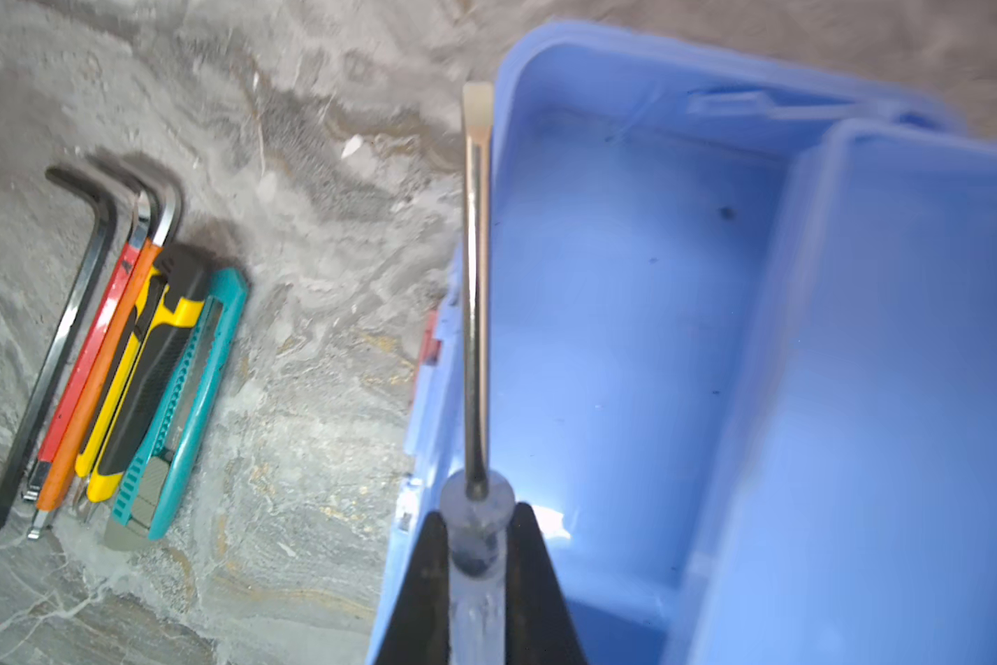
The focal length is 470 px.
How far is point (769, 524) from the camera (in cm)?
15.1
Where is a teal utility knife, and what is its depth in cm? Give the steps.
Location: (155, 478)
Opposite edges: (131, 549), (227, 268)
Apparent span = √((227 − 131)² + (549 − 268)²) = 297 px
True span ≈ 15.2 cm
Depth = focal length × true span / apparent span = 470 × 15.2 / 297 = 24.1 cm
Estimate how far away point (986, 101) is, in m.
0.209
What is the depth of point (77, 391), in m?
0.258
